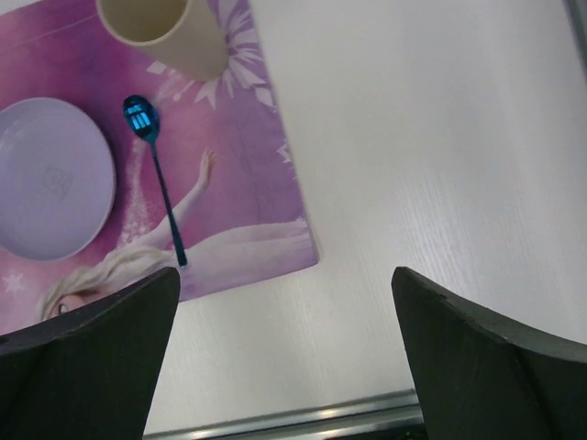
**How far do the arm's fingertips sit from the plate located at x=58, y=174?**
approximately 0.431 metres

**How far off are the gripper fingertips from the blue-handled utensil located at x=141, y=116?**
approximately 0.348 metres

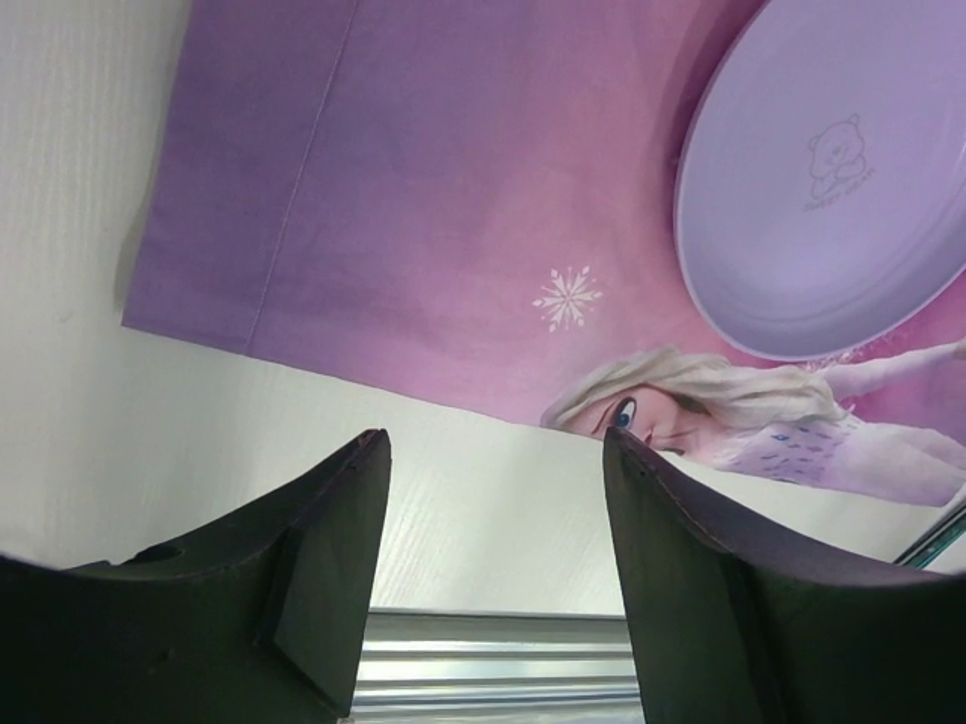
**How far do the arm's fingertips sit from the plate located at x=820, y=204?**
approximately 0.245 metres

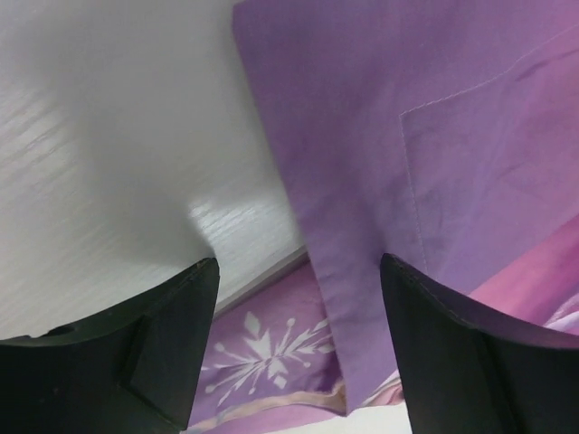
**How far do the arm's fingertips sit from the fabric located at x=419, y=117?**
approximately 0.074 metres

